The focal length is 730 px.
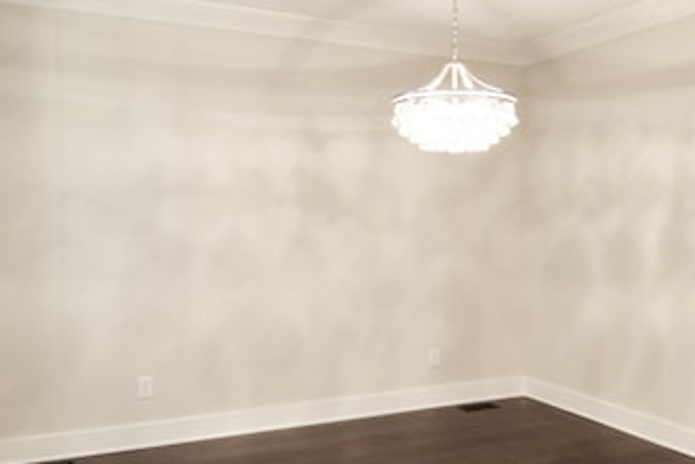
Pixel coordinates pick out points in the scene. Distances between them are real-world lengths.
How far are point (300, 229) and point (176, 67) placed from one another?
1210 millimetres

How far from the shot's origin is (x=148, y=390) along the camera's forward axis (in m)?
4.31

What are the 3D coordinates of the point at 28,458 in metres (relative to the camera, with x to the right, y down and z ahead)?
(-1.70, 1.23, 4.05)

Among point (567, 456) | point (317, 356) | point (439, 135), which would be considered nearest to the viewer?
point (439, 135)

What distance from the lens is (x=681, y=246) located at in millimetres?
3979

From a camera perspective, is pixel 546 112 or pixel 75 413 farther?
pixel 546 112

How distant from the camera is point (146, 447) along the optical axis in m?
4.27

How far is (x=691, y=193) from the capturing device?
3.91 metres

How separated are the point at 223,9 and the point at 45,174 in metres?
1.37

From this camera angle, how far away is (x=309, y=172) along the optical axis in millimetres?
4680

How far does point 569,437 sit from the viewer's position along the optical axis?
4286 mm

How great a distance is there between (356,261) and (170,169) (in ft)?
4.28

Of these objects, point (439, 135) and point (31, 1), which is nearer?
point (439, 135)

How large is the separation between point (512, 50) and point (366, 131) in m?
1.28

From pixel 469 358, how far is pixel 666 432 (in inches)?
58.7

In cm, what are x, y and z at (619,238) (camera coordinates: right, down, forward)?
(172, 4, 444)

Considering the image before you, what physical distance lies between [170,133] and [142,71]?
376 millimetres

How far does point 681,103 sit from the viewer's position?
3.99 m

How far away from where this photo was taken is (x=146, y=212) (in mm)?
4294

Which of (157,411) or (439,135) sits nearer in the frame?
(439,135)

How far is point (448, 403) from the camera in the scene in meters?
5.08

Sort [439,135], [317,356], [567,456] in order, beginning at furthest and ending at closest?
[317,356] → [567,456] → [439,135]

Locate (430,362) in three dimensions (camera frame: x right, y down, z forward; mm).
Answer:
(594, 920, 5050)
